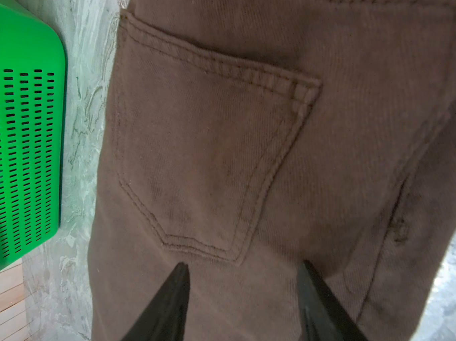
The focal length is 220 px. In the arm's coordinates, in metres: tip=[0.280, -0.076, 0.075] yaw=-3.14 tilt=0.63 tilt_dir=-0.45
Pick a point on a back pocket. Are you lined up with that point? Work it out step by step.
Back pocket: at (211, 113)
Spot straight below the gripper: (259, 248)
Offset right in the image ≈ -0.027 m
Offset up in the image ≈ 0.061 m
Image right, in the arm's axes = (cos(yaw), sin(yaw)) = (cos(-3.14), sin(-3.14)) = (-1.000, -0.002)
Image up, in the arm's axes = (-sin(yaw), cos(yaw)) = (0.002, -1.000)
Move = offset right · image right + offset up · image up = -0.027 · (-1.000, -0.002) + 0.061 · (0.002, -1.000) = (0.027, -0.061) m
Goal = tip + move = (0.280, -0.076) + (0.027, -0.061) = (0.307, -0.137) m
Length of the move = √(0.027² + (-0.061)²) = 0.067 m
Lined up (within 0.02 m)? 0.067 ≥ 0.02, so no
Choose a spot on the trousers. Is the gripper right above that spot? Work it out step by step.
Trousers: at (311, 74)
Spot straight below the gripper: (259, 248)
Offset right in the image ≈ 0.020 m
Offset up in the image ≈ 0.076 m
Image right, in the arm's axes = (cos(yaw), sin(yaw)) = (cos(-3.14), sin(-3.14)) = (-1.000, -0.002)
Image up, in the arm's axes = (-sin(yaw), cos(yaw)) = (0.002, -1.000)
Move = offset right · image right + offset up · image up = 0.020 · (-1.000, -0.002) + 0.076 · (0.002, -1.000) = (-0.020, -0.076) m
Goal = tip + move = (0.280, -0.076) + (-0.020, -0.076) = (0.260, -0.152) m
Length of the move = √((-0.020)² + (-0.076)²) = 0.079 m
Lined up (within 0.02 m)? 0.079 ≥ 0.02, so no
